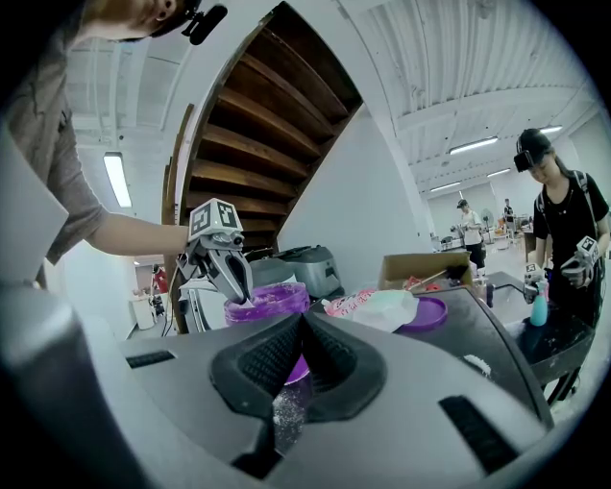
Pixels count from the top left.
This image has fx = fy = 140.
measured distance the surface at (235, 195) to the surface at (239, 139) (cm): 55
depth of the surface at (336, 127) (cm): 133
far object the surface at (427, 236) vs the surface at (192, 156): surface at (427, 236)
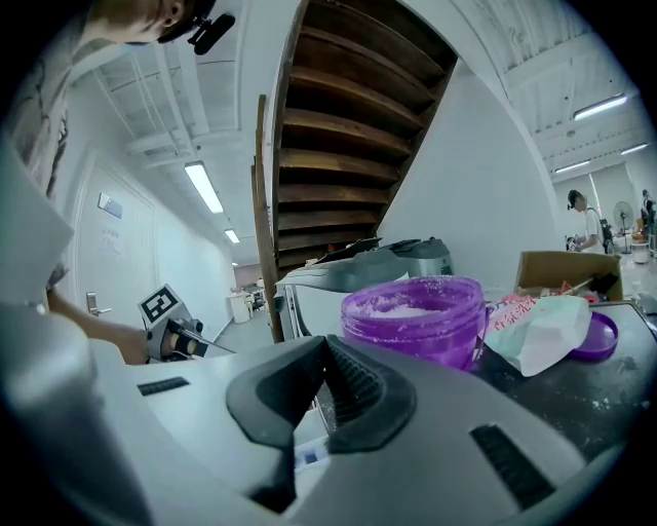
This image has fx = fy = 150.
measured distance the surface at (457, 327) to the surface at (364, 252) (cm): 51
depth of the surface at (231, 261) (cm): 380
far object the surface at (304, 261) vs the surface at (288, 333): surface at (304, 261)
